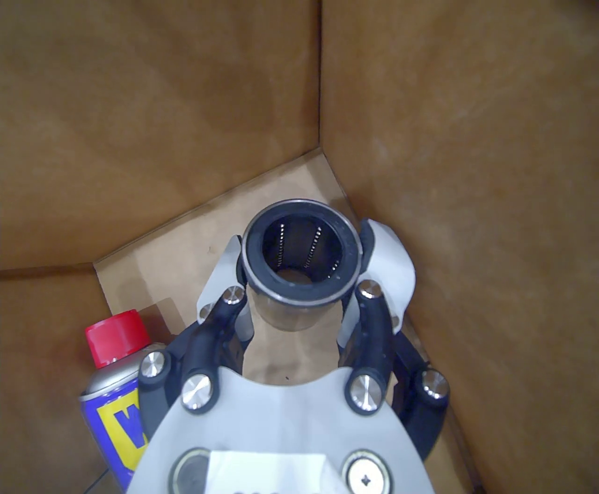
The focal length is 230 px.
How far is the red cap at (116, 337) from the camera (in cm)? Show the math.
Real size ~ 2.6 cm
Opposite edges: (107, 318), (125, 356)
Size in pixels = sqrt((125 - 107)**2 + (356 - 318)**2) = 42 px
Depth = focal length * real size / size in pixels = 230 * 2.6 / 42 = 14.2 cm
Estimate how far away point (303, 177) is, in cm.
16.6
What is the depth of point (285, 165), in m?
0.170
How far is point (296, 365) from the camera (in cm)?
16.6
